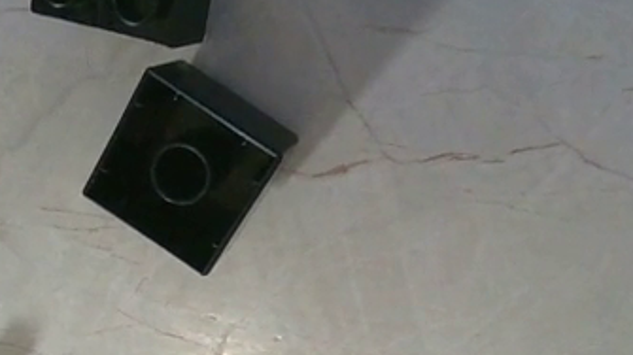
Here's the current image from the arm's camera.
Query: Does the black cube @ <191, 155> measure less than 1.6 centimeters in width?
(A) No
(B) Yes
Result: A
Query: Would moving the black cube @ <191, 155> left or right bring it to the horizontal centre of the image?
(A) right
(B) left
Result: A
